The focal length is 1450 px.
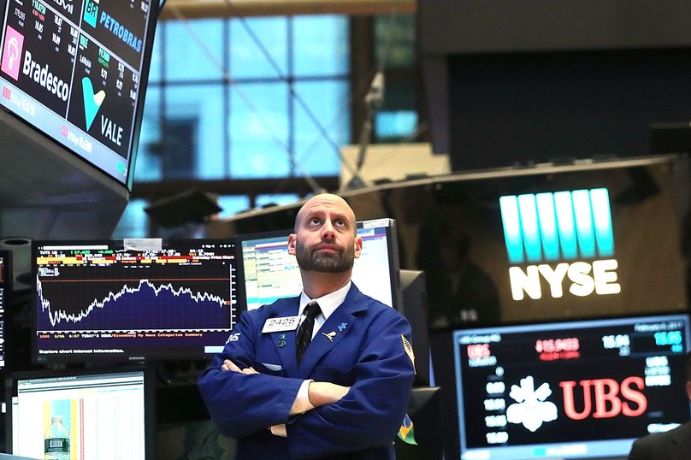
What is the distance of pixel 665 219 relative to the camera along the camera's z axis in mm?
7527

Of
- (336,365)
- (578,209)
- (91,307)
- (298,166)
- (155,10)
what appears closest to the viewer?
(336,365)

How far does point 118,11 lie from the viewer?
599 centimetres

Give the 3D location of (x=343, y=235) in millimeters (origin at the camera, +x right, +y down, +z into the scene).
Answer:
(-5, 14, 3603)

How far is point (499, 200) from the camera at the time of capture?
302 inches

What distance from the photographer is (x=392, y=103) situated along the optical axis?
17572 millimetres

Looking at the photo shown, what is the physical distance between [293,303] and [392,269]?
1030mm

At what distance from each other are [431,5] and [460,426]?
2276mm

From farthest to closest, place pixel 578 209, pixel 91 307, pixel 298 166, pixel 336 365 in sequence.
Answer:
pixel 298 166
pixel 578 209
pixel 91 307
pixel 336 365

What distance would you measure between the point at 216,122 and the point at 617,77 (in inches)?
397

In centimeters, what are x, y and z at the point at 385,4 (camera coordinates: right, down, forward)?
(40, -228, 1474)

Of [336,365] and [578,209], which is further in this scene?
[578,209]

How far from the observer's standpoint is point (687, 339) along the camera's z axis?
752cm

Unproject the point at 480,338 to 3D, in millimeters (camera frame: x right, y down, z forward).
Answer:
(717, 576, 7734)

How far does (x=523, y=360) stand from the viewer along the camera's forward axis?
769cm

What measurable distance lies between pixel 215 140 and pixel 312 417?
14601 mm

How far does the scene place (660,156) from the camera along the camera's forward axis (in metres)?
7.47

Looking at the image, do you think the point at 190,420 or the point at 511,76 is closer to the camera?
the point at 190,420

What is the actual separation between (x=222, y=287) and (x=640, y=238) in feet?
11.7

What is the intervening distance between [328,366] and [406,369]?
192mm

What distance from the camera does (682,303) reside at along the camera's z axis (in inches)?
296

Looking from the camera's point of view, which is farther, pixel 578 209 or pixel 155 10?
pixel 578 209

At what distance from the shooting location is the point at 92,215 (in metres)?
6.39
